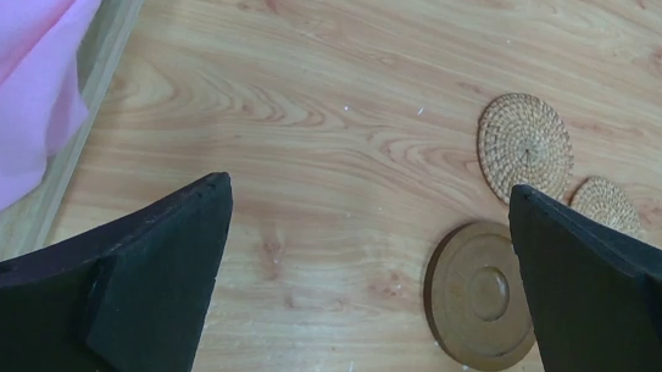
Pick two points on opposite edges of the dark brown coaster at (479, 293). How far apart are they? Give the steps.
Physical size ≈ 10.7 cm
Opposite edges: (458, 227), (491, 371)
Size in the image = √((491 − 458)² + (371 − 227)²) = 148 px
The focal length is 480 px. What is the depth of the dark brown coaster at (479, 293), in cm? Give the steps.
Depth = focal length × physical size / size in the image = 480 × 10.7 / 148 = 34.7 cm
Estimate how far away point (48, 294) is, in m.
0.066
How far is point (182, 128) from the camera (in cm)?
30.0
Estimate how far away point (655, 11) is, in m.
0.559
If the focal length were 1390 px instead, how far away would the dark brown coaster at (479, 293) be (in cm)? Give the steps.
Depth = focal length × physical size / size in the image = 1390 × 10.7 / 148 = 100.5 cm
